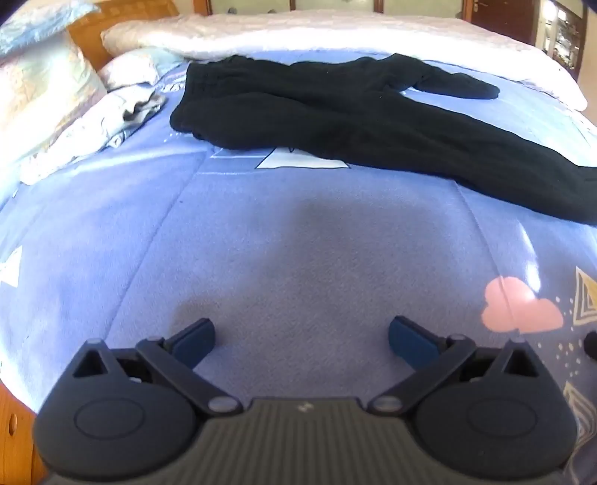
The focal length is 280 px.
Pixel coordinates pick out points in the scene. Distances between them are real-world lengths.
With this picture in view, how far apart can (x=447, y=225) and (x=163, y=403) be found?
0.185 meters

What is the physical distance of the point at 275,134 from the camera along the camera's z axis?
0.833 ft

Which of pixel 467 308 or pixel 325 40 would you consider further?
pixel 325 40

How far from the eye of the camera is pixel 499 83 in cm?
43.7

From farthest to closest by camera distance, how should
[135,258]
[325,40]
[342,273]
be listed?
[325,40] > [135,258] > [342,273]

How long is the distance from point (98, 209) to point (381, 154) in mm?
318

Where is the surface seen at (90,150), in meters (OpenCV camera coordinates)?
(-0.364, -0.178, 0.338)

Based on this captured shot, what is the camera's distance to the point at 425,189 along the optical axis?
0.657 feet

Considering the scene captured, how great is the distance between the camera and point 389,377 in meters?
0.113

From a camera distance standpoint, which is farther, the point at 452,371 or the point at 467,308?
the point at 467,308

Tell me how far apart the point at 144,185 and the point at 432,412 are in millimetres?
326

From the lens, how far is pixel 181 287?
165 millimetres

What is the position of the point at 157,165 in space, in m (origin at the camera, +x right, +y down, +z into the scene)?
(-0.187, -0.113, 0.300)

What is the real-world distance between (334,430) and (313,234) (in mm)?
142

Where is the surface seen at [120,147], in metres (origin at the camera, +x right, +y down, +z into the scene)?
(-0.303, -0.177, 0.353)

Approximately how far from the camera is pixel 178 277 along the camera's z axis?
0.563 ft

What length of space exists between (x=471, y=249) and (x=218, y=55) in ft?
3.095

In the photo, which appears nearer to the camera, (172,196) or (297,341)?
(297,341)

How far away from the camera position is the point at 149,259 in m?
0.186

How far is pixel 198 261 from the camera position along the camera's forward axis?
0.179m

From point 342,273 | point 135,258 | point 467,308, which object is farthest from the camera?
point 135,258

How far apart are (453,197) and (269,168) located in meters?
0.165

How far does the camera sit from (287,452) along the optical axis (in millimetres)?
44
